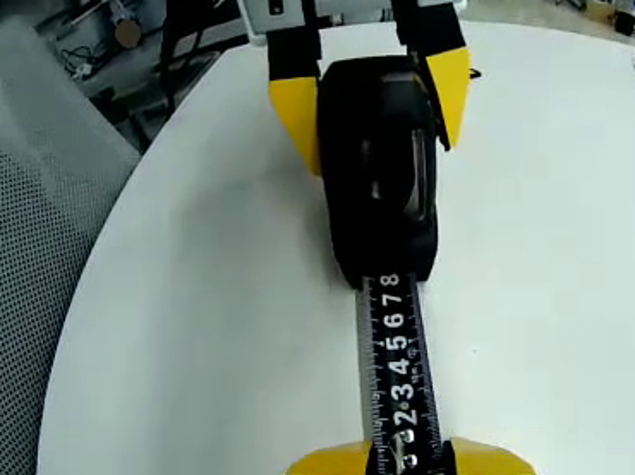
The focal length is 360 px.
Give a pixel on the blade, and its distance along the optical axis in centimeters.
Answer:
(397, 348), 13.2 centimeters

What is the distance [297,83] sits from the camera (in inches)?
5.66

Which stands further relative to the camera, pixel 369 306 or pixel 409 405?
pixel 369 306

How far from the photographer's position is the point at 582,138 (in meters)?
0.213

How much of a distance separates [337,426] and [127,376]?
0.371 feet

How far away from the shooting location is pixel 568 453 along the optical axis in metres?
0.094

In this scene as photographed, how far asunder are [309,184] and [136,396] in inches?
6.15

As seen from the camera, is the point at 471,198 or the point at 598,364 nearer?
the point at 598,364

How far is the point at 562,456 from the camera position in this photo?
0.094m

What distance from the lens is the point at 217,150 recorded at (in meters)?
0.280

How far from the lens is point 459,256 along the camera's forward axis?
0.166 m

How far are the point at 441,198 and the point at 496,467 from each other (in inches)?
6.00

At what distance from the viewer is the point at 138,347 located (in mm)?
172

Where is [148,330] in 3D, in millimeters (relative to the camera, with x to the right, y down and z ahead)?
(-93, 46, 178)

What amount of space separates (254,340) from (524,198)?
0.537 feet

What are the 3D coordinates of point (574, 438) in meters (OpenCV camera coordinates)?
(0.094, 0.077, 0.097)

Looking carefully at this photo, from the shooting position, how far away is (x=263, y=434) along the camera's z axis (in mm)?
130

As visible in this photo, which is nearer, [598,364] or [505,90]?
[598,364]
